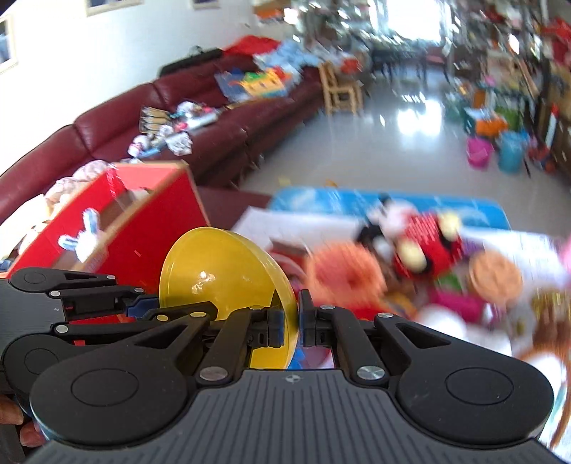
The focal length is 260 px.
1. What distance separates the surface at (x=344, y=21) from the surface at (x=118, y=62)?
4.46 m
2. Find an orange plush and give the pixel.
(x=342, y=275)
3. Give a pixel on a dark red sofa, and its distance along the optical axis in meters.
(x=221, y=138), 1.48 m
4. So how far away from us is the surface at (x=388, y=321) in this picture?
0.08 m
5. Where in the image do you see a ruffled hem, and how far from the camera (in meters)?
no ruffled hem in view
